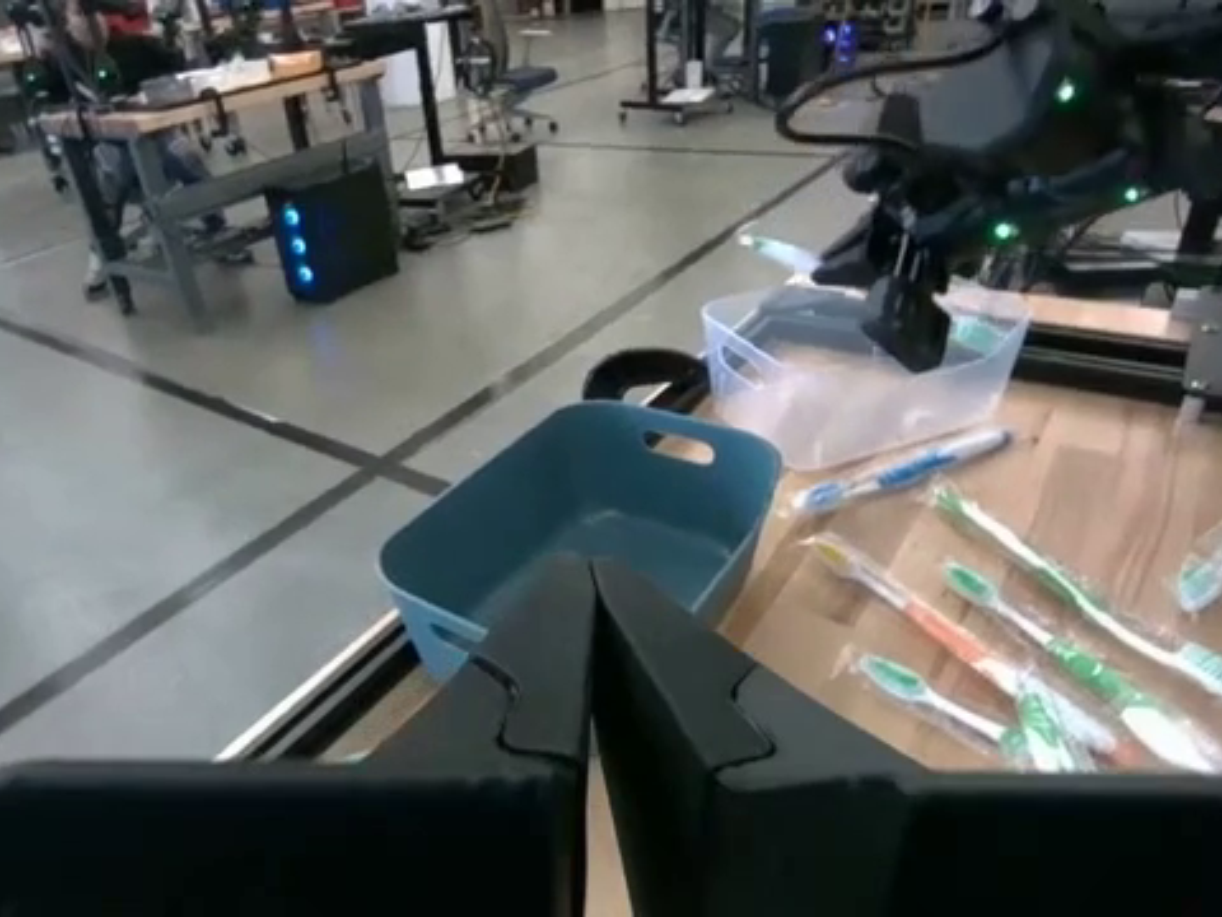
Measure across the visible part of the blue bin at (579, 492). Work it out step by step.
True span: about 21.7 cm
Edges: (380, 567), (776, 484)
Span in pixels = sqrt((776 - 380)^2 + (567 - 484)^2) = 405 px
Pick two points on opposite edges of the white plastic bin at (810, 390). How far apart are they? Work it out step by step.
True span: about 19.4 cm
Edges: (712, 379), (1010, 375)
Span in pixels = sqrt((1010 - 712)^2 + (379 - 375)^2) = 298 px
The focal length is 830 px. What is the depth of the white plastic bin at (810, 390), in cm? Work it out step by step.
Depth = focal length * true span / span in pixels = 830 * 19.4 / 298 = 54.0 cm
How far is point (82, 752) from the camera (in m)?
1.545
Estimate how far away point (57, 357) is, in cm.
336.7
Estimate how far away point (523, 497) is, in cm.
49.7
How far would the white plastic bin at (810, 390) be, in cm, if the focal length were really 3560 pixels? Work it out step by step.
Depth = focal length * true span / span in pixels = 3560 * 19.4 / 298 = 231.8 cm
